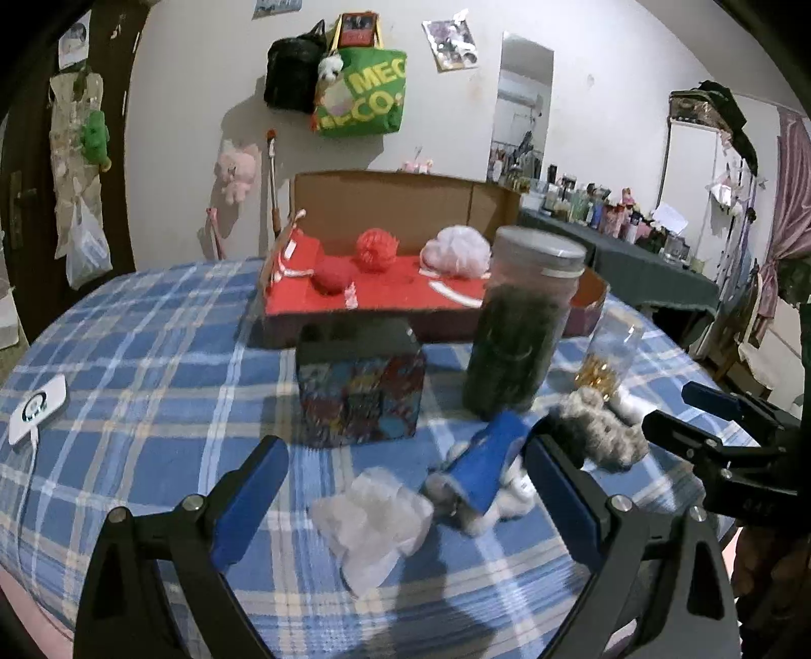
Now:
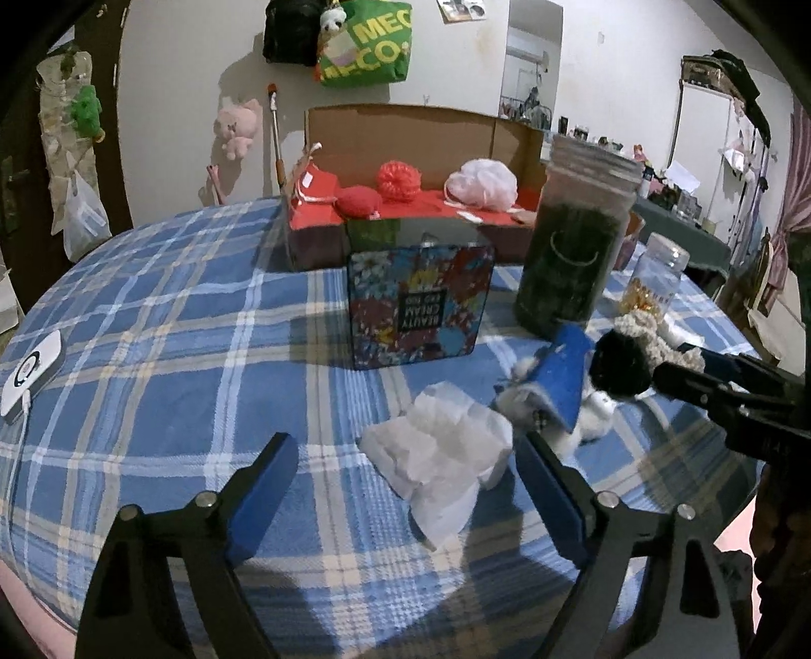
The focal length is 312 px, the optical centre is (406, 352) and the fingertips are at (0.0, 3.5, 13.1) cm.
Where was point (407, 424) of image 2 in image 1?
[345, 500]
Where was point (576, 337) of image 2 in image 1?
[508, 425]
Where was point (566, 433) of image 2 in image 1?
[479, 515]
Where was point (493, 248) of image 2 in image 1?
[422, 355]
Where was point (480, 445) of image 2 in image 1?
[401, 521]
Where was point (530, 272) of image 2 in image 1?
[474, 361]
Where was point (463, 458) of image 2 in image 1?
[384, 531]
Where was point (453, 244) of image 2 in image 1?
[386, 354]
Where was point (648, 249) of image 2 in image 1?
[604, 322]
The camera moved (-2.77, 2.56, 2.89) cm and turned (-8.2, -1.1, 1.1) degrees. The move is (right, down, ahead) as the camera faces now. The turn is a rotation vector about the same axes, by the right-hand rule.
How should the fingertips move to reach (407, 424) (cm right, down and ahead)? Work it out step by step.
In image 1: (345, 500)
Lens distortion: too large to triangulate
Depth by eye ≈ 12.4 cm
Right of the camera = (x - centre x) * depth / focal length = (407 - 406) * 12.4 / 312 = 0.0 cm
Down from the camera = (y - centre y) * depth / focal length = (424 - 352) * 12.4 / 312 = 2.9 cm
From the fingertips = (right, down, depth) - fingertips = (0.0, 2.9, 12.4) - (0.0, 3.5, 13.1) = (0.0, -0.6, -0.7) cm
Between the fingers? yes
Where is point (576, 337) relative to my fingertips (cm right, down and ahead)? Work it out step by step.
In image 1: (508, 425)
Lens distortion: too large to triangulate
Depth by eye ≈ 15.1 cm
Right of the camera ≈ 9.2 cm
Down from the camera ≈ -0.8 cm
From the fingertips = (right, down, depth) - fingertips = (9.2, -0.8, 15.1) - (0.0, 3.5, 13.1) = (9.2, -4.3, 2.0) cm
Between the fingers? no
